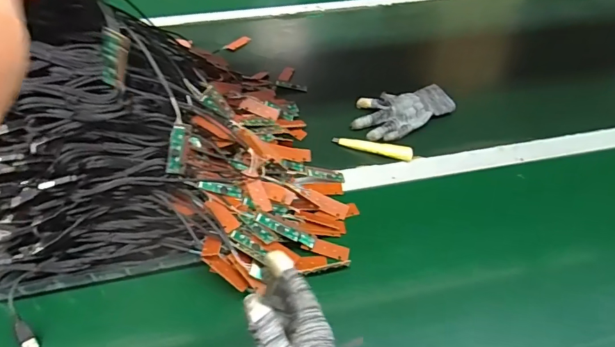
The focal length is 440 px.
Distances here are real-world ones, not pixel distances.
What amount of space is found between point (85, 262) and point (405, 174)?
0.437m

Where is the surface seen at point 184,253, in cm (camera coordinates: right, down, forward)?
(-14.8, 9.7, 53.0)

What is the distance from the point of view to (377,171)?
0.657 m

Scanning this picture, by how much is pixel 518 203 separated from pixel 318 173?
0.981ft

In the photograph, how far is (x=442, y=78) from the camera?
1847mm

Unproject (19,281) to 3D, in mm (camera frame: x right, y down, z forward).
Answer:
(-322, 120, 492)

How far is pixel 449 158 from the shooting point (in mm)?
683

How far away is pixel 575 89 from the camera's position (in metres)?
1.517

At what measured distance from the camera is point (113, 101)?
19.46 inches

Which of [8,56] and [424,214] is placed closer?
[8,56]

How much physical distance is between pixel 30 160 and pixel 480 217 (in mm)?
579

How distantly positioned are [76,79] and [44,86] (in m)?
0.031

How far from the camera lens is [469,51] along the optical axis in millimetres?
1723

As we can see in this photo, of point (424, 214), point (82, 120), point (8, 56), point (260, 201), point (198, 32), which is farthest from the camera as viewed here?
point (198, 32)

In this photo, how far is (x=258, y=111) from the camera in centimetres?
69.5

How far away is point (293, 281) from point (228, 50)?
608 mm

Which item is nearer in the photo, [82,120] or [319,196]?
[82,120]

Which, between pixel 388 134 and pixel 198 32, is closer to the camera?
pixel 388 134

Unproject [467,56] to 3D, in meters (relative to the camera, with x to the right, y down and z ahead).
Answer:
(0.633, -0.465, 1.743)

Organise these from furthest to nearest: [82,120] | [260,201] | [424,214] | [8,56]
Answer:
1. [424,214]
2. [260,201]
3. [82,120]
4. [8,56]

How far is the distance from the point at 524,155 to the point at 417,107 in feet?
0.591

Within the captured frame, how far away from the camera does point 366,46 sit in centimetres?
109.3

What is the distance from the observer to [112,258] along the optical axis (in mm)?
516
